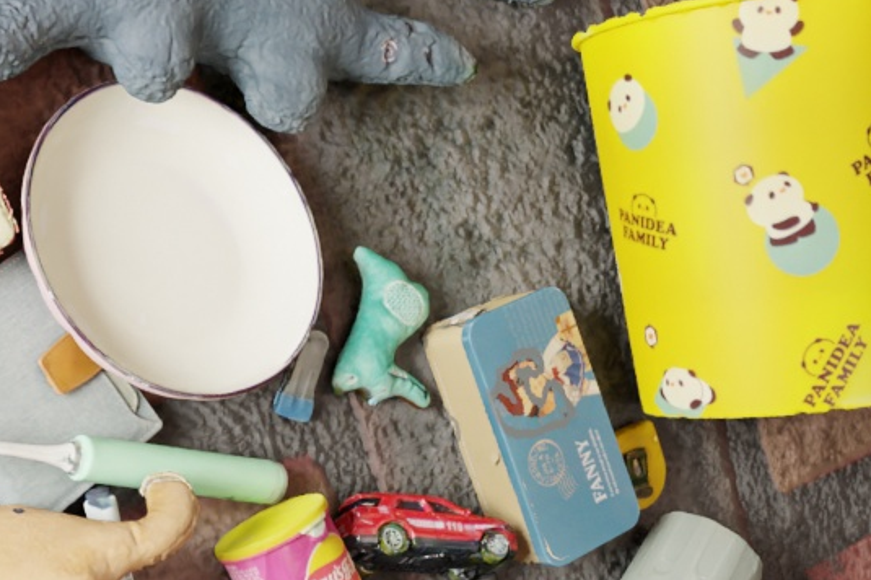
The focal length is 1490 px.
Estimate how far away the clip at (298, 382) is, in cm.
91.2
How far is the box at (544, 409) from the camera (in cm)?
96.5
